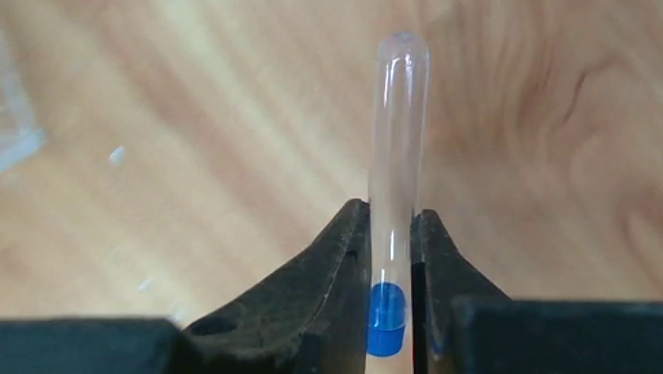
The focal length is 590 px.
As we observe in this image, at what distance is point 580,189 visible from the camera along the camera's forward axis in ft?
0.525

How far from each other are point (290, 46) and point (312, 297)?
0.299ft

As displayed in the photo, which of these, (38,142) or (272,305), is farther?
(38,142)

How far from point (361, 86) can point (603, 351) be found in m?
0.135

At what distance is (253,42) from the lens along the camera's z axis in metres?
0.163

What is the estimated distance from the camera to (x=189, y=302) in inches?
8.34

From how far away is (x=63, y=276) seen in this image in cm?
21.9

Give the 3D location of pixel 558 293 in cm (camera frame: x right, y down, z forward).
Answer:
(7.1, 3.3, 17.7)

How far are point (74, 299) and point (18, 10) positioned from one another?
0.102 metres

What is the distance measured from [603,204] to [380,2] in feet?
0.281

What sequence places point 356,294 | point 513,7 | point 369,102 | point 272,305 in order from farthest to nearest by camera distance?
point 369,102
point 513,7
point 356,294
point 272,305

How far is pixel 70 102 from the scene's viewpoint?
18.5 cm

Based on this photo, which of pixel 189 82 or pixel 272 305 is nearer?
pixel 272 305

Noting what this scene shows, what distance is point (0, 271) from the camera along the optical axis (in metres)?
0.224

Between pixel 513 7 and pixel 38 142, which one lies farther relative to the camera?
pixel 38 142

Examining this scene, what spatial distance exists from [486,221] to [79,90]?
0.416 ft

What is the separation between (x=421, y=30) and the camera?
0.493ft

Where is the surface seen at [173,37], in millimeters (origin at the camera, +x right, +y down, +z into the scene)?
(-43, -42, 168)

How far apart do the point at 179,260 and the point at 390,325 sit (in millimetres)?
85

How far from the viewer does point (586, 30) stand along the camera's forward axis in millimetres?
140

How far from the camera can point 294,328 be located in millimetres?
75

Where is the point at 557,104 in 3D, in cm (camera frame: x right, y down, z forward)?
(6.1, -2.2, 15.0)

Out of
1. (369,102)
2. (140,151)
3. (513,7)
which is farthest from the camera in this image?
(140,151)
